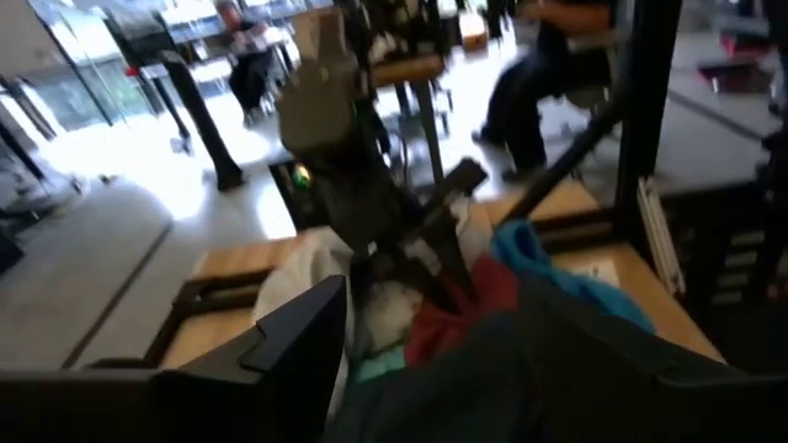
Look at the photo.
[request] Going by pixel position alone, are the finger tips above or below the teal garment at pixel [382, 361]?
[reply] Above.
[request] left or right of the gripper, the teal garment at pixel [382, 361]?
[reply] Left.
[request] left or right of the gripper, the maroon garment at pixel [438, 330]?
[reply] Right.
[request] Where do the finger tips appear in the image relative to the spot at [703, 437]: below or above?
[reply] Above.
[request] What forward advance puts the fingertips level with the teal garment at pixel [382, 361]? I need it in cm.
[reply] ~22.9 cm.
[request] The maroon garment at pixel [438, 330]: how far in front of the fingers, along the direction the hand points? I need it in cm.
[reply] ~20.0 cm.
